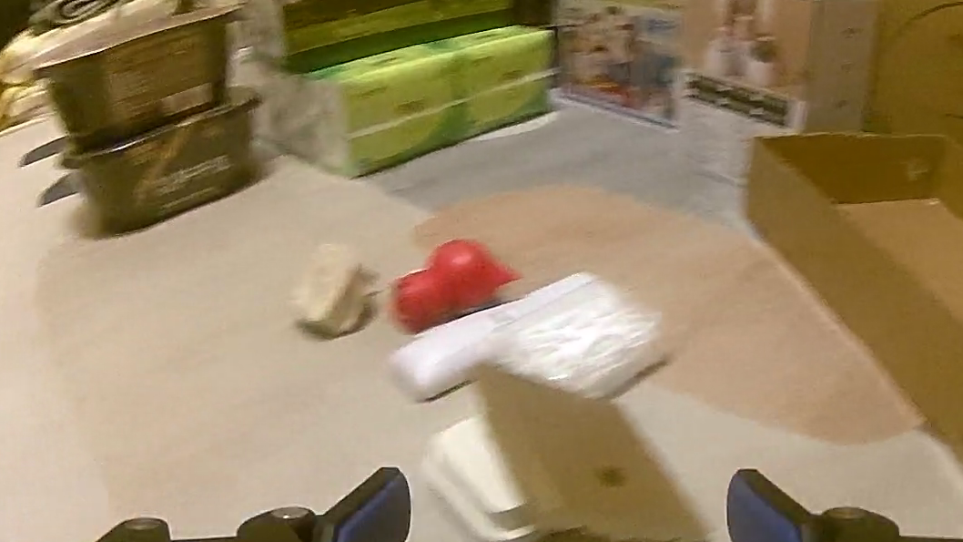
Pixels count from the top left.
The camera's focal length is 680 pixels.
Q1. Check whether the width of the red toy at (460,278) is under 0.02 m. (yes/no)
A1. No.

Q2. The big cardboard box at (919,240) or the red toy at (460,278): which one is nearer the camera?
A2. red toy

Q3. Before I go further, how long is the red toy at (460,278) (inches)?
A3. 2.6

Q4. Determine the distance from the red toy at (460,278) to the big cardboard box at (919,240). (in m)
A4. 0.362

